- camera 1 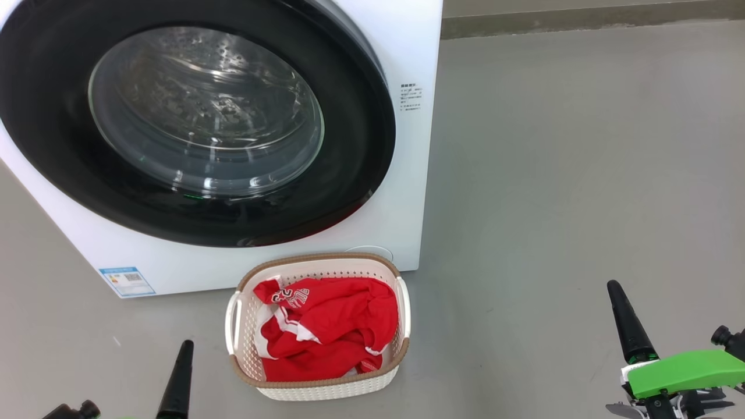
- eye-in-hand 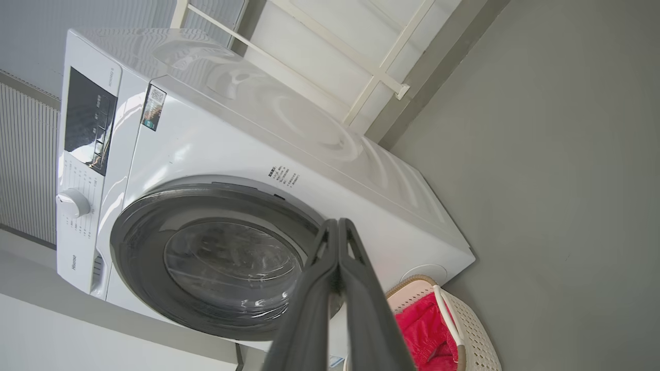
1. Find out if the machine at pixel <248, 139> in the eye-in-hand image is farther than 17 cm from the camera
yes
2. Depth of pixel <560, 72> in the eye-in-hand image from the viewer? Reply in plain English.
Looks like 55.2 cm.
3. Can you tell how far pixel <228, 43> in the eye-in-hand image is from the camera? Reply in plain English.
109.2 cm.
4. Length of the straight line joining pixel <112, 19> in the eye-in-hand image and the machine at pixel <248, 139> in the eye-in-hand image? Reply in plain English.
It's about 120.0 cm.
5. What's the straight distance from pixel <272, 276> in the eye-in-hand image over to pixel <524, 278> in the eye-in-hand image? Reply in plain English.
About 53.2 cm apart.
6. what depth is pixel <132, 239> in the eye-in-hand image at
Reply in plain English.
Approximately 46.2 cm.
